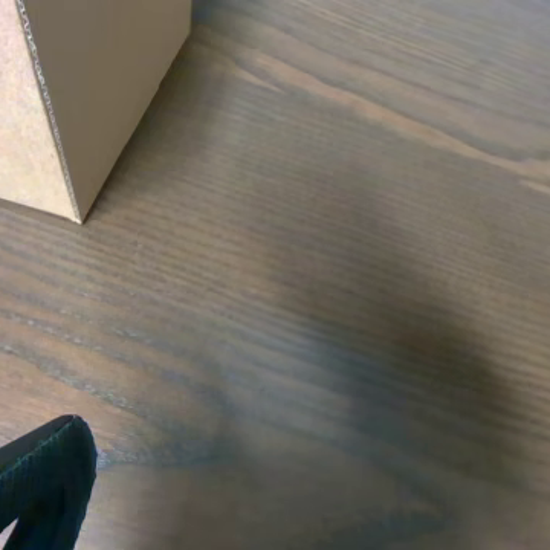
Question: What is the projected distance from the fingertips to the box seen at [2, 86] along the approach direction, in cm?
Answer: 7.8 cm

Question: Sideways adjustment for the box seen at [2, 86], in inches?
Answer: Left: 3.7 in

